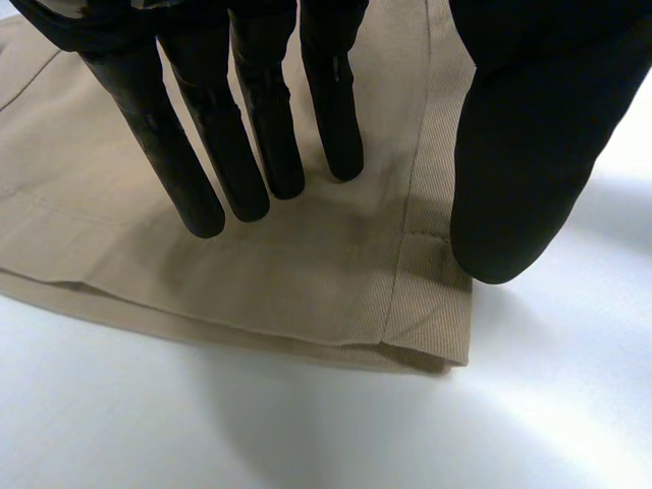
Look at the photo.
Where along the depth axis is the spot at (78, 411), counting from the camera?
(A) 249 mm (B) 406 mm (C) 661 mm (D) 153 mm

A

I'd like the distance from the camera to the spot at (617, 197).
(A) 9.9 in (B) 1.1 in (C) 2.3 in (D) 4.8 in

A

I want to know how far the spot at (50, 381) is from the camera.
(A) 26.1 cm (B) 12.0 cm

A

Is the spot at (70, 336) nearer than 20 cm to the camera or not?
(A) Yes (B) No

B

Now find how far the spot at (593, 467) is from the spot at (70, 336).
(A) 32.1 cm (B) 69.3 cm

A

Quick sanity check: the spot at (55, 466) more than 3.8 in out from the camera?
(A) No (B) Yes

B

